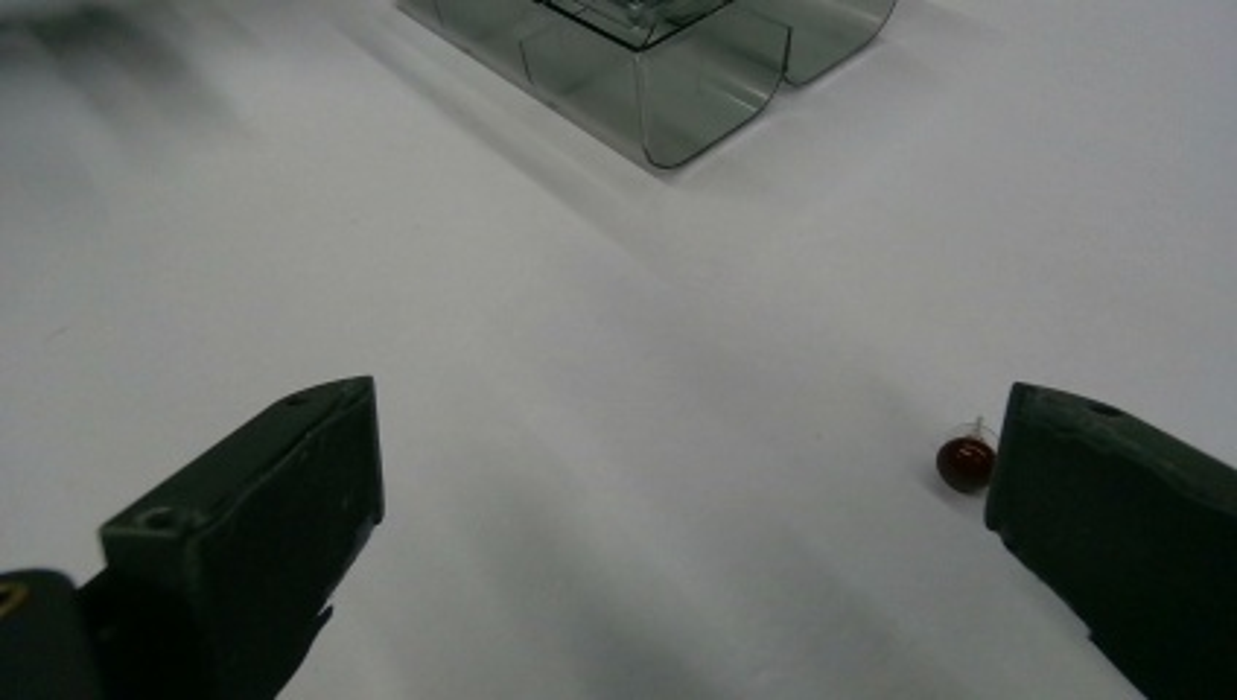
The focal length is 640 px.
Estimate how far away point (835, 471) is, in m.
0.136
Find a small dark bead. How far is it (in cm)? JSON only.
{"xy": [967, 456], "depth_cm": 12.8}
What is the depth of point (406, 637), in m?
0.125
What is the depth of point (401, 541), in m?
0.137
